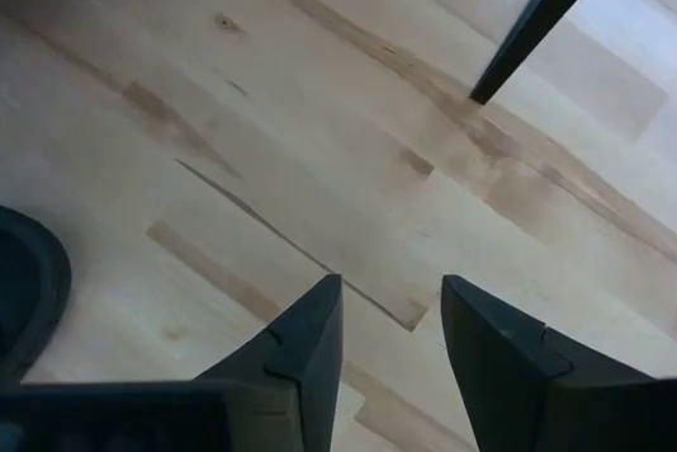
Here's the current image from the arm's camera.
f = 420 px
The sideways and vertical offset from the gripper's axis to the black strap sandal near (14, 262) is 0.185 m to the left and 0.035 m down.
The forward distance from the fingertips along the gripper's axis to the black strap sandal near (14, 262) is 0.090 m.
